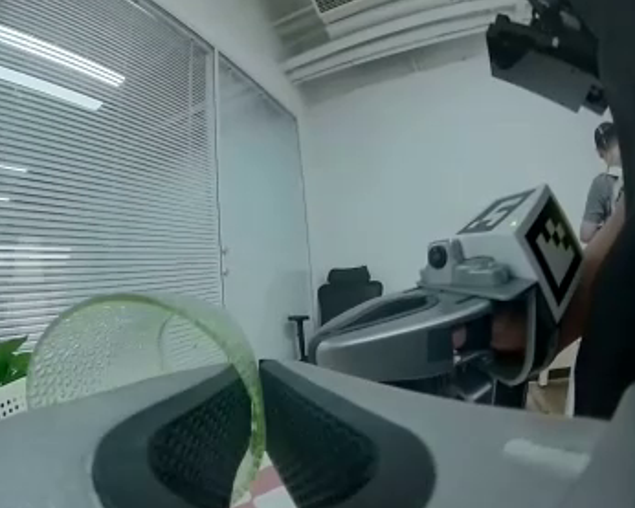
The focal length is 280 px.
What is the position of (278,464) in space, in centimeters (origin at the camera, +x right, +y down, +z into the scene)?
(-1.2, 8.1, 9.2)

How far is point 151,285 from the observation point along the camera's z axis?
2.978 ft

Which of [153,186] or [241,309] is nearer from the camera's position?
[153,186]

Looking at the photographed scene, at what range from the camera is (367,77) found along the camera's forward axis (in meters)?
2.365

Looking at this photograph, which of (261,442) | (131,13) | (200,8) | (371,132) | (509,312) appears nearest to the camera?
(261,442)

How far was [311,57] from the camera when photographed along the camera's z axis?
2069 millimetres

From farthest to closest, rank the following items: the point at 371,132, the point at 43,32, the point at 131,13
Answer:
the point at 371,132
the point at 131,13
the point at 43,32

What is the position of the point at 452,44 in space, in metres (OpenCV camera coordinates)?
(1.335, -1.871, 2.110)

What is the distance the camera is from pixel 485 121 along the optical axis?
6.749 feet

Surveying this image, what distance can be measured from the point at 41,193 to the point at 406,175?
2366 mm

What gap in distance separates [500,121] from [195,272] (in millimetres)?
2525

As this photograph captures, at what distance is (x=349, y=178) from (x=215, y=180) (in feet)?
4.588

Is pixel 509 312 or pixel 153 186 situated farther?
pixel 153 186

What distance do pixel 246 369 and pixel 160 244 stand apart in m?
1.043

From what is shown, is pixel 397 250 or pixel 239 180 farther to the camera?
pixel 397 250

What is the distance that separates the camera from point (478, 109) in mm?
2070

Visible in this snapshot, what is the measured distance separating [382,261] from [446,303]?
7.232ft

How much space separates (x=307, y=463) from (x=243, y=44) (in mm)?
2265

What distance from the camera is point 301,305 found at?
2.127m

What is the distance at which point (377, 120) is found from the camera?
2.337 m

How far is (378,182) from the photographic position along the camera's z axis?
2.336m

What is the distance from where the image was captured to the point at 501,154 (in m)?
2.027

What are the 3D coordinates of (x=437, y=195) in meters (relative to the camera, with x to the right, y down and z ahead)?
(0.983, -0.458, 2.196)
